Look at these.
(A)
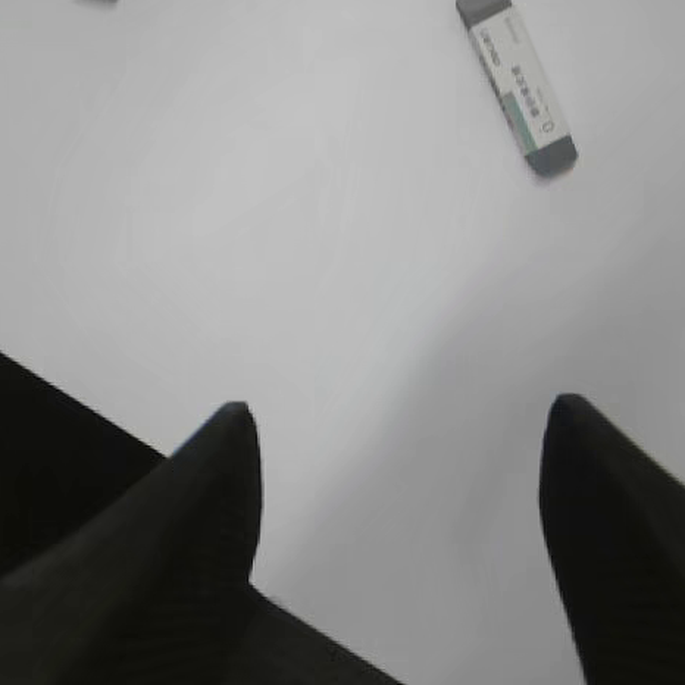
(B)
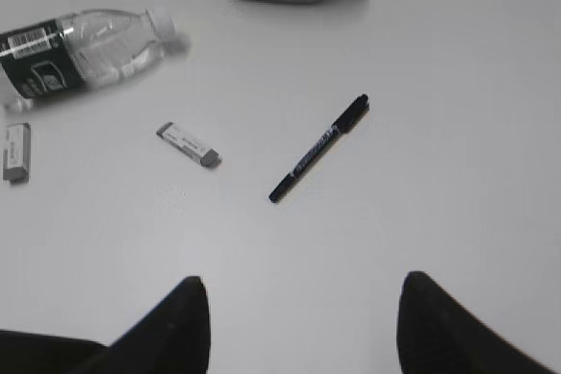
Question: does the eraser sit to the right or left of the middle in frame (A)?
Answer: Right

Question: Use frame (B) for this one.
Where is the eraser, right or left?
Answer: Left

